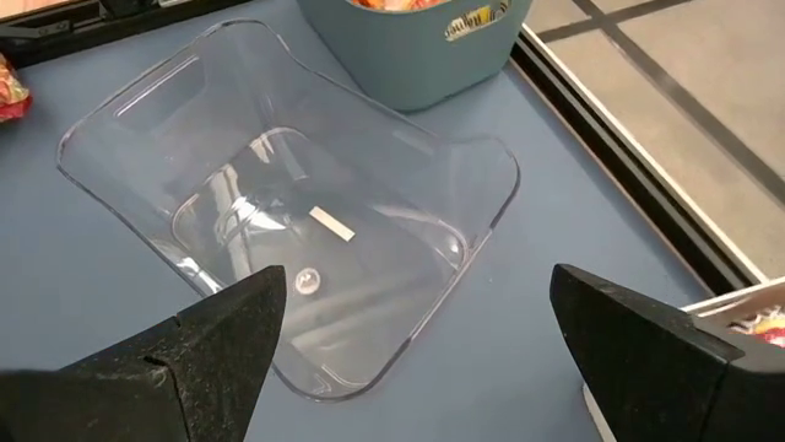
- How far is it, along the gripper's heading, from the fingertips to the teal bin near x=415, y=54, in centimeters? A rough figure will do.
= 24
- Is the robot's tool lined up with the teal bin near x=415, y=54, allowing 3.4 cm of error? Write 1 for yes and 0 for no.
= 0
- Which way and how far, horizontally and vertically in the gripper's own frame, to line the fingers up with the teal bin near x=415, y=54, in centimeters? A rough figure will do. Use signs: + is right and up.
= [1, 7]
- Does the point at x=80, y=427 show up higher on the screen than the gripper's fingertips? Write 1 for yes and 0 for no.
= 0
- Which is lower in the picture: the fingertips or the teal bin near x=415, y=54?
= the fingertips
